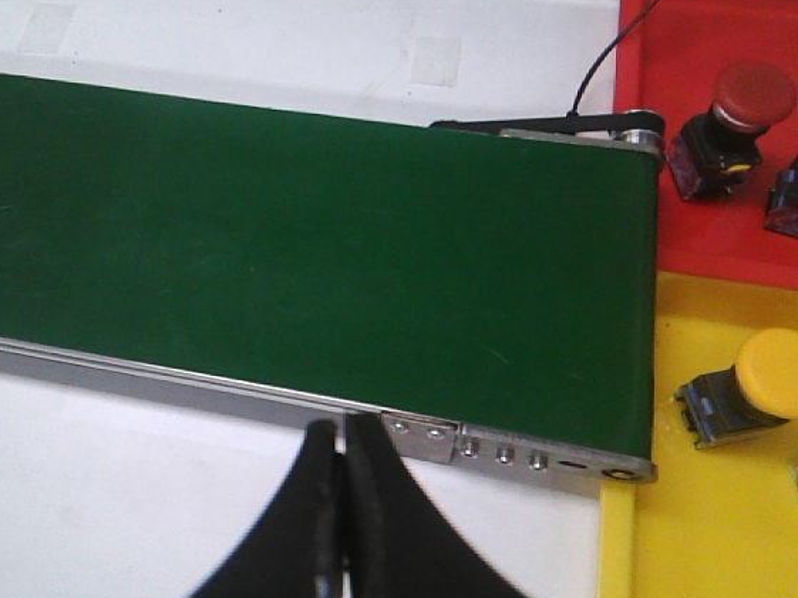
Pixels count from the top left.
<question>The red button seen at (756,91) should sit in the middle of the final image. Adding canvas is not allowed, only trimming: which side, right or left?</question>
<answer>Left.</answer>
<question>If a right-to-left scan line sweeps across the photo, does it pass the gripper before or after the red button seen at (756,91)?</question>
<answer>After.</answer>
